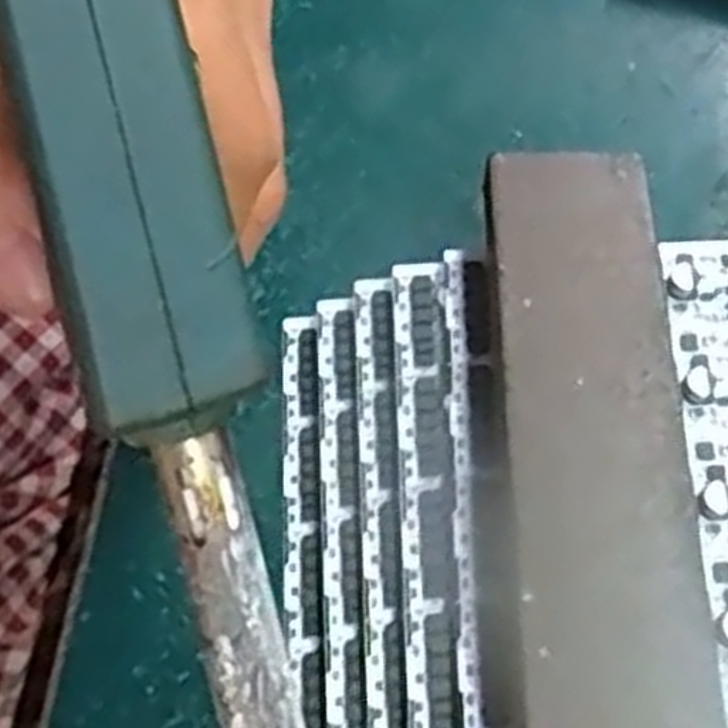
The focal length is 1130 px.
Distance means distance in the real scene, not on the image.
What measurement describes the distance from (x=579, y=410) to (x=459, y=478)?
3.2cm

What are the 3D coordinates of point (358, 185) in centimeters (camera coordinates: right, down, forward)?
(-0.1, -4.8, 30.1)

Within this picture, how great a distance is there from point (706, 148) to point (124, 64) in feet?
0.586

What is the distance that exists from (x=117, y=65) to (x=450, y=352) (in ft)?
0.339

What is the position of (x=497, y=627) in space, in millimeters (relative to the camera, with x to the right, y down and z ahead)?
(26, 49, 223)

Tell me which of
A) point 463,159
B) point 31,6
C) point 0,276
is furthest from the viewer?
point 463,159

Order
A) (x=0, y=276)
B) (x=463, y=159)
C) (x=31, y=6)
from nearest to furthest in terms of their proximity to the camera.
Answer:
(x=31, y=6) < (x=0, y=276) < (x=463, y=159)

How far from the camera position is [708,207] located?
0.947ft

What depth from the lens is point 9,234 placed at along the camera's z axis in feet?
0.745

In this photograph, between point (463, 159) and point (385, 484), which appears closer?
point (385, 484)

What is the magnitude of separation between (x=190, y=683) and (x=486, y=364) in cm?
9.0

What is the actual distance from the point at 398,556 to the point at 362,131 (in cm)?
12.2

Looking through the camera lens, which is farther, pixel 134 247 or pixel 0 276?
pixel 0 276

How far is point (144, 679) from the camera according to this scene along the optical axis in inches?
10.17

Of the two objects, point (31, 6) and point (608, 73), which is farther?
point (608, 73)

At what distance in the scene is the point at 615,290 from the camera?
0.750 feet

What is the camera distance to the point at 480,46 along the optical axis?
31.8cm

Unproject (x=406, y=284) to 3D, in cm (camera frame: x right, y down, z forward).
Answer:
(1.0, -1.9, 26.2)

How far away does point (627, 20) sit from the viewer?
0.314 metres

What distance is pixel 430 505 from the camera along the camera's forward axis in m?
0.240

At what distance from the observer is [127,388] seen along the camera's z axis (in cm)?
17.7

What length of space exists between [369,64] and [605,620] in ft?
0.579

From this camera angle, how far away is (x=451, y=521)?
23.6 centimetres
